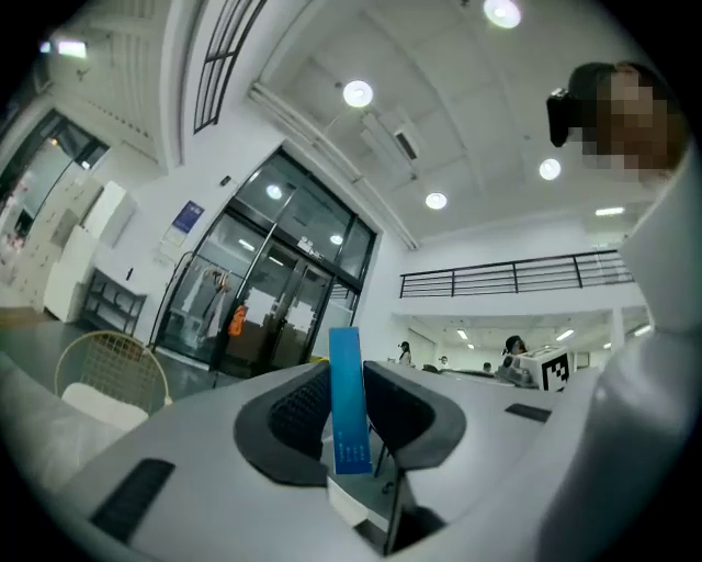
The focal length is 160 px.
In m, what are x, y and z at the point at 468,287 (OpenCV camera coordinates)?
(2.980, 0.137, 3.506)

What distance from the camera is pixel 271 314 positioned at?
277.8 centimetres

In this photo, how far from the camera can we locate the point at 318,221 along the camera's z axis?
3.709 metres

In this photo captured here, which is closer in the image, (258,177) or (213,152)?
(213,152)

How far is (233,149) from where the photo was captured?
2089 mm

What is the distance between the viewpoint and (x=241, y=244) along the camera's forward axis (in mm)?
2527

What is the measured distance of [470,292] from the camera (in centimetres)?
342.9

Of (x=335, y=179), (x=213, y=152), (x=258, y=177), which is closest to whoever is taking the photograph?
(x=213, y=152)

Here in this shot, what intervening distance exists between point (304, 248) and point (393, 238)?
2.997 meters

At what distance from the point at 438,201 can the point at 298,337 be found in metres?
4.516

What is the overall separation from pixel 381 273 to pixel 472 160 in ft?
12.652

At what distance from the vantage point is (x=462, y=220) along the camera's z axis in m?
4.385

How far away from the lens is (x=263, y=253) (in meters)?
2.757

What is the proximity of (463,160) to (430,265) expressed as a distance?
2.986m

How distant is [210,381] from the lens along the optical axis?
1.662 m

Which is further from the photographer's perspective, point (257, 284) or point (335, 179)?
point (335, 179)

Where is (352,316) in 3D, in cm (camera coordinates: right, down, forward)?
(14.5, 87.9, 405.7)
